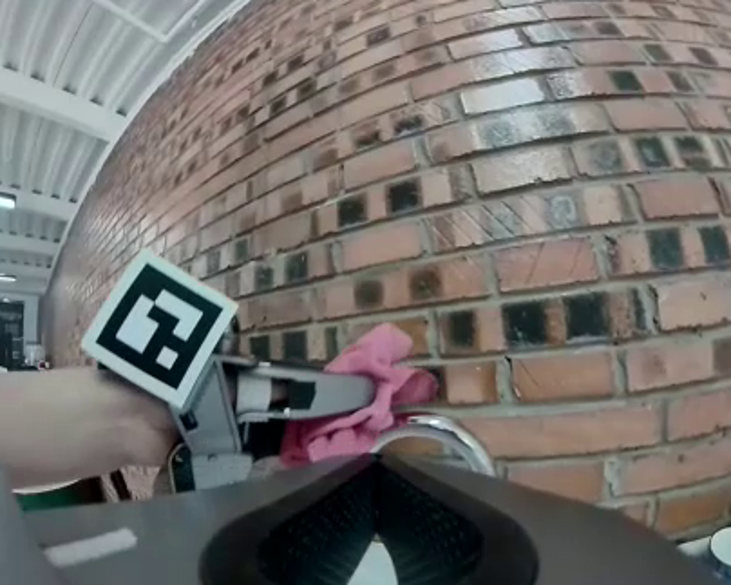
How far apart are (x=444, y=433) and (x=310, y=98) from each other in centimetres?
58.2

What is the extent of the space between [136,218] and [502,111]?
1125 mm

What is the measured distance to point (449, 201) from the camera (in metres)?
0.32

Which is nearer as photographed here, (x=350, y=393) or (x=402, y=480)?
(x=402, y=480)

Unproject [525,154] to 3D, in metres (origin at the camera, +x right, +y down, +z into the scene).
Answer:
(0.191, -0.171, 0.288)

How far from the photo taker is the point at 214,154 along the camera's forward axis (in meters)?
0.60

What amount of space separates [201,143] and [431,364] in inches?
31.10

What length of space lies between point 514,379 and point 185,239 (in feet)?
2.36

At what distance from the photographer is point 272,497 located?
0.216ft

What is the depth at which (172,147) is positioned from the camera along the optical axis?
0.75 metres

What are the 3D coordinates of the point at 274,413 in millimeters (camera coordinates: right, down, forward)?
(-58, 75, 156)

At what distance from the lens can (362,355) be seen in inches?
8.56

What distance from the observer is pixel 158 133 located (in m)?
0.88

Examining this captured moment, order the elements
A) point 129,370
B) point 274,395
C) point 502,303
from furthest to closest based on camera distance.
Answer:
point 502,303
point 274,395
point 129,370

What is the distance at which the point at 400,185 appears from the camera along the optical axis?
14.03 inches

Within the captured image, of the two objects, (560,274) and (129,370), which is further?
(560,274)

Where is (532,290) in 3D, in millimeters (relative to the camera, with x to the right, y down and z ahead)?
(180, -5, 267)

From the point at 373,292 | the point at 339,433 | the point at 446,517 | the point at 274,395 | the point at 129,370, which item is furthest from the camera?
the point at 373,292

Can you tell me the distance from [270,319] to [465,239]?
12.39 inches

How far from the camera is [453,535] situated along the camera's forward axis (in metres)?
0.06

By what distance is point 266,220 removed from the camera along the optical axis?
18.24 inches

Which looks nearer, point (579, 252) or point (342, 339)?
point (579, 252)

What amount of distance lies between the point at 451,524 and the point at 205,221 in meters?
0.67
